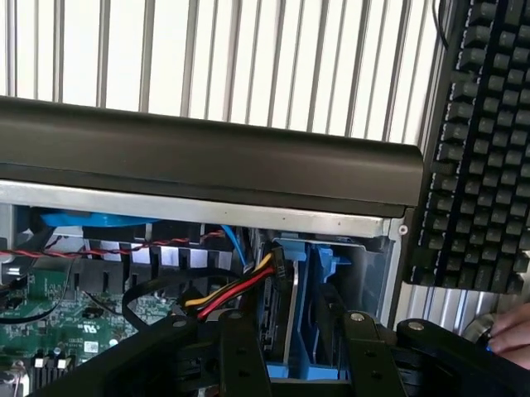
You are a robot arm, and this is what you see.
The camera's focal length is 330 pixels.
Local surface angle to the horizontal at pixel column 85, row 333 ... 0 degrees
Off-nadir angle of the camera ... 9 degrees
